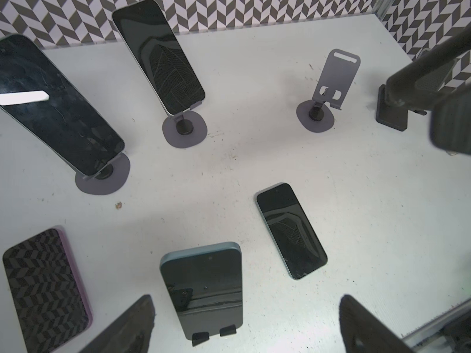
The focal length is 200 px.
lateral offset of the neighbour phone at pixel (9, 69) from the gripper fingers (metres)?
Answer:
left by 0.246 m
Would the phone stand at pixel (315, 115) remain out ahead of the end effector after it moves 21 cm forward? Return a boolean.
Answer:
true
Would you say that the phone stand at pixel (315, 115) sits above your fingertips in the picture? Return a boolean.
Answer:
true
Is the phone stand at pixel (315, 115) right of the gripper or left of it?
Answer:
right
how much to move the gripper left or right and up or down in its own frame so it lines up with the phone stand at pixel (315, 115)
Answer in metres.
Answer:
right by 0.165 m / up by 0.036 m
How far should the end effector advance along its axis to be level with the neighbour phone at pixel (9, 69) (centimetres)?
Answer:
18.7 cm
